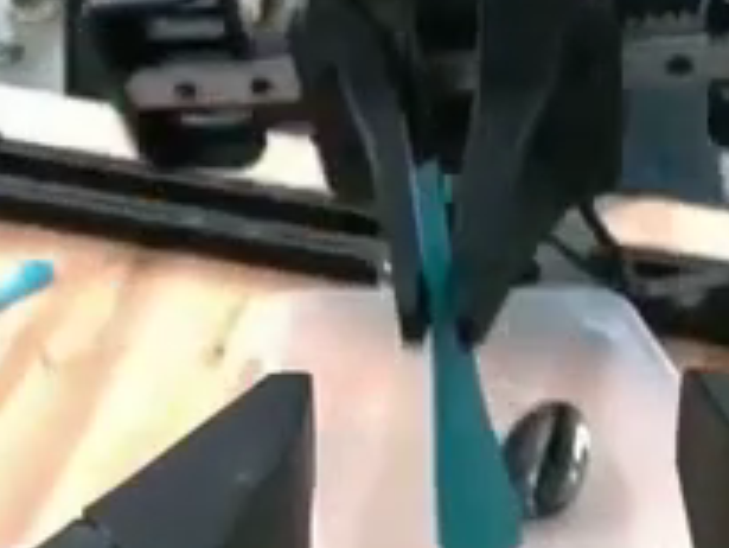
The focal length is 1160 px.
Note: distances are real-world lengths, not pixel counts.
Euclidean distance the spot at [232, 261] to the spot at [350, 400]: 14.7 cm
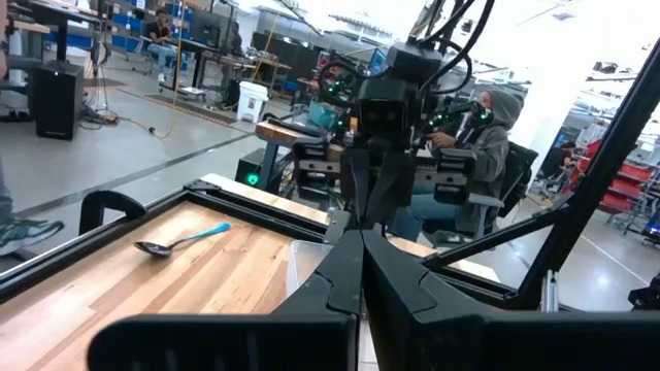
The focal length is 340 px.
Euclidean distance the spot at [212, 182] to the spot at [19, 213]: 185.4 cm
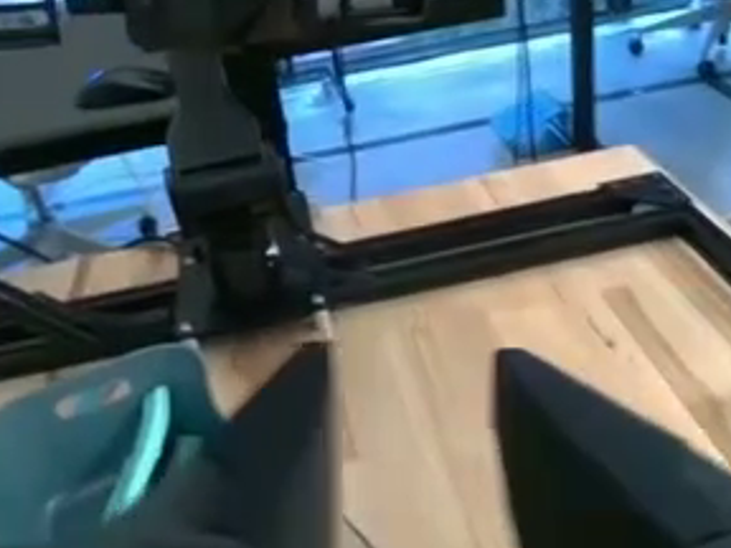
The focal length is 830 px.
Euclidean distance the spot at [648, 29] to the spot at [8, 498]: 360.8 cm
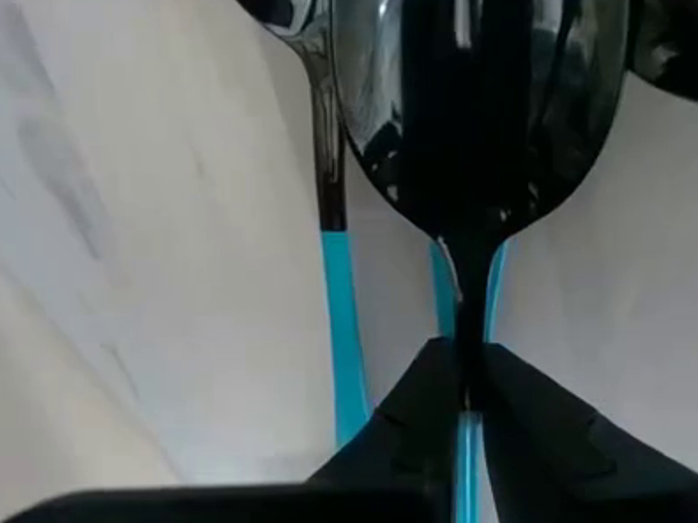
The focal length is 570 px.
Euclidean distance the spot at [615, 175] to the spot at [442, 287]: 3.8 cm
